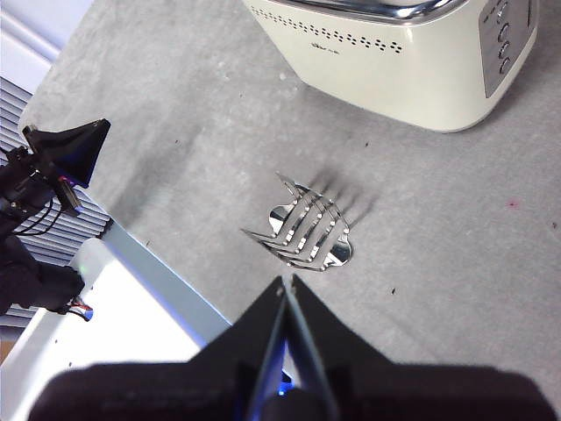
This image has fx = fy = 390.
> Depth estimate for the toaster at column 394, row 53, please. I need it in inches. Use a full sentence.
The estimated depth of the toaster at column 394, row 53 from the camera is 11.7 in.
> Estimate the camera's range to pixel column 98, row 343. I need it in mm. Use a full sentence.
Pixel column 98, row 343 has a depth from the camera of 595 mm.
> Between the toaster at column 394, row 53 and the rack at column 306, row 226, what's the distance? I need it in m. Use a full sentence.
Measured point to point, the toaster at column 394, row 53 and the rack at column 306, row 226 are 0.213 m apart.
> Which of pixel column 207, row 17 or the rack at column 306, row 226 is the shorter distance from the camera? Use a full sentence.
Comparing how far pixel column 207, row 17 and the rack at column 306, row 226 are from the camera, the nearer is the rack at column 306, row 226.
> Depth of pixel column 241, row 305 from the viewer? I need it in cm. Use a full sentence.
Pixel column 241, row 305 sits 45.7 cm from the camera.
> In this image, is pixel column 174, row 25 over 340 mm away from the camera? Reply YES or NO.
YES
